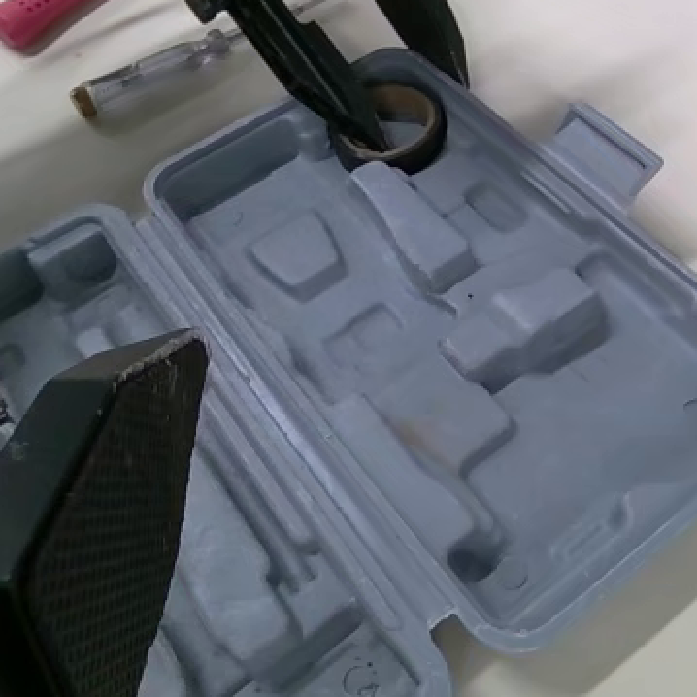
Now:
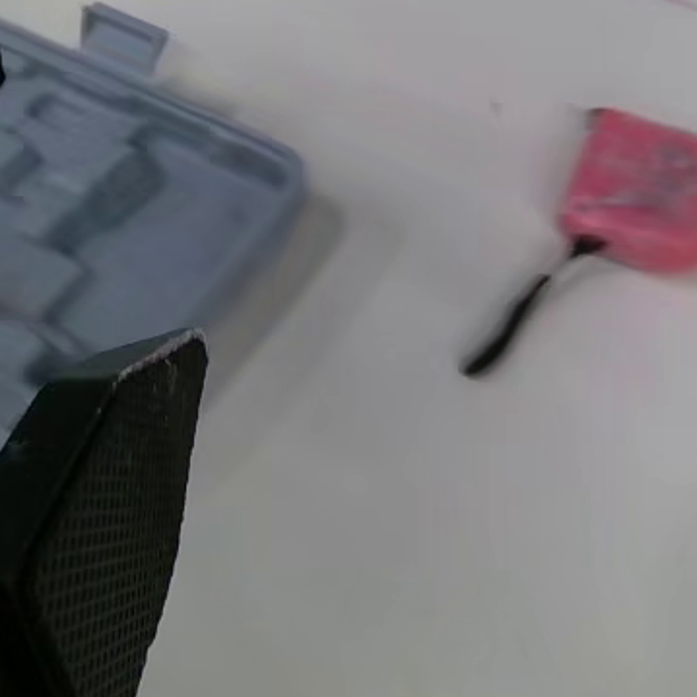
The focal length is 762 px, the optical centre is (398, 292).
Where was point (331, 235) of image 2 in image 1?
out of view
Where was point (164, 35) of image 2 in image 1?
[658, 165]
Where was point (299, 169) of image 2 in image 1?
out of view
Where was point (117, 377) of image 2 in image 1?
on the gripper
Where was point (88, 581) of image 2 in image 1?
on the gripper
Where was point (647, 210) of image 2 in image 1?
out of view
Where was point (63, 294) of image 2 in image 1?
[487, 448]
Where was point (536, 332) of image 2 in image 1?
out of view
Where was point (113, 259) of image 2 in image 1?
[545, 419]
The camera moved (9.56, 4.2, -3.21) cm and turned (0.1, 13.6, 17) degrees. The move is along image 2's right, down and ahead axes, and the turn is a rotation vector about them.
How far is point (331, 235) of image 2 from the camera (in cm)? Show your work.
In image 1: out of view, so can't triangulate
Depth ≈ 26.4 cm
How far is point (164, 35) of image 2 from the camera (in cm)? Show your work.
In image 1: (658, 165)
Lens distortion: small
With the camera's turn undone = (658, 165) rotated by (-0.1, -13.6, -17) degrees = (425, 130)
Disparity in x = 425 - 164 = 261 px
Pixels from centre = 425 - 398 = 27 px
Depth = (focal length * move right - pixels from centre * move ahead) / disparity = (762 * 9.56 - 27 * (-3.21)) / 261 = (7284.72 - (-86.67)) / 261 = 7371.39 / 261 = 28.2 cm
